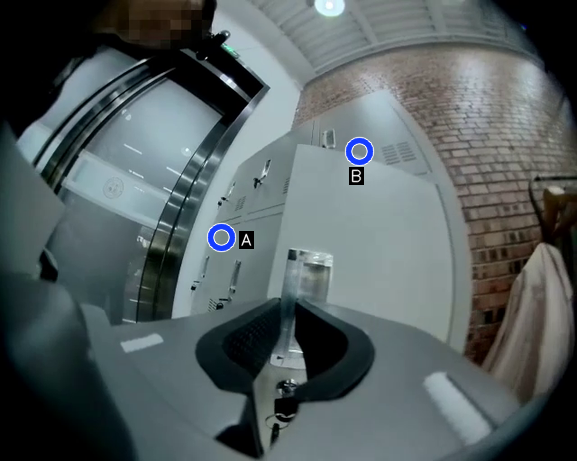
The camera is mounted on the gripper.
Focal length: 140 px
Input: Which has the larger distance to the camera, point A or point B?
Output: Point A
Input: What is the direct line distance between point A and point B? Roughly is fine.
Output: 62 centimeters
